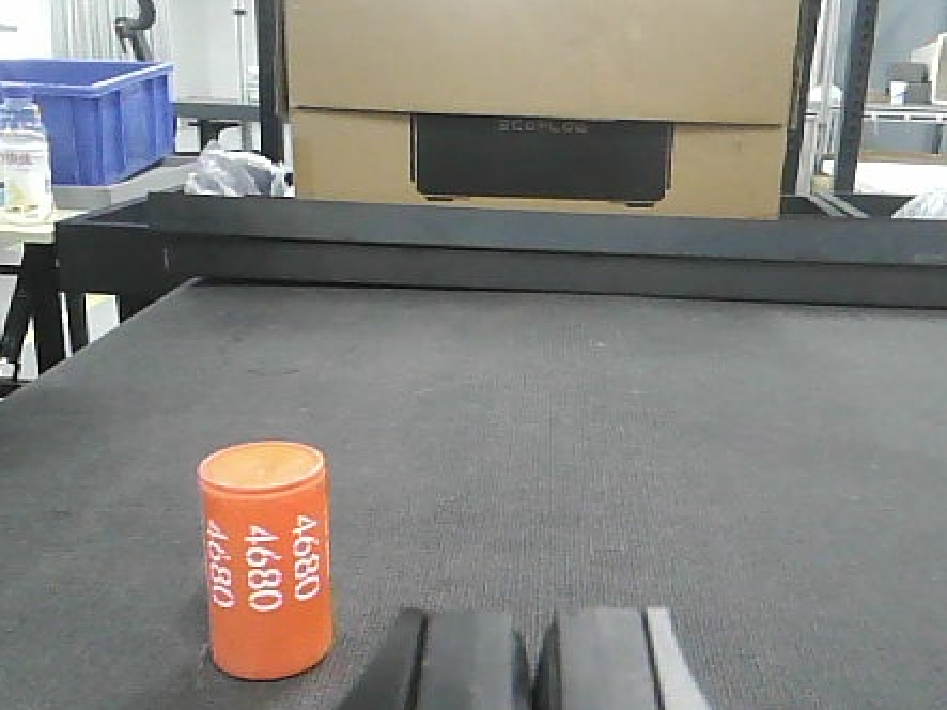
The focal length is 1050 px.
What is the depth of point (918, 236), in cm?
94.1
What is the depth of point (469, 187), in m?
0.969
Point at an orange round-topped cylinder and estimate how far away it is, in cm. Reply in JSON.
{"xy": [266, 490], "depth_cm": 36.5}
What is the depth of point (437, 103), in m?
0.941
